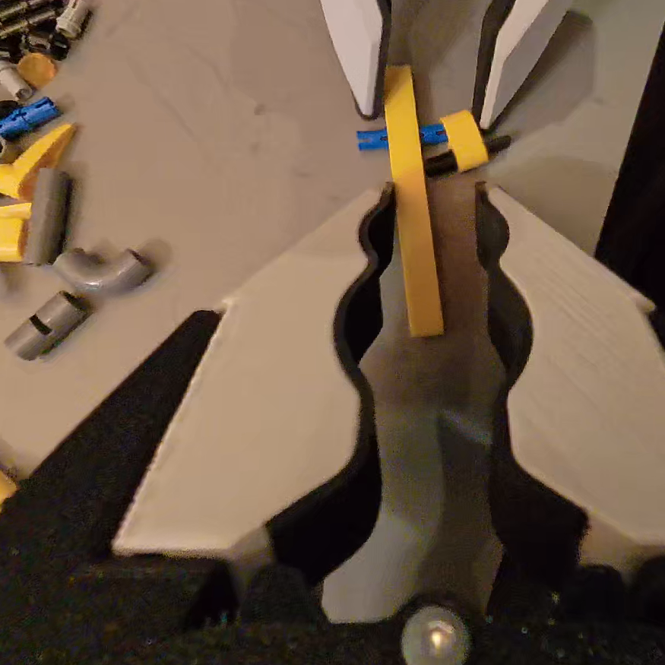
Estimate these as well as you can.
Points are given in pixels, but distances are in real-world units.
The distance of point (163,353) from point (551,628) is about 6.2 centimeters.
The estimated distance from point (62,452) to point (586,492) is 6.1 centimeters.
Between point (247,493) and point (516,342), the distance is 5.1 centimeters.
The z-distance from the camera to point (62,452) is 8.2 centimeters.
The camera is separated from point (586,492) by 6.7 centimeters.
From where the picture was taken, point (247,493) is about 7.4 centimeters away.
Of point (163,353) and point (592,174), the one in front from the camera's view is point (163,353).
Measured from the camera, point (516,342) sits behind point (551,628) by 4.6 centimeters.
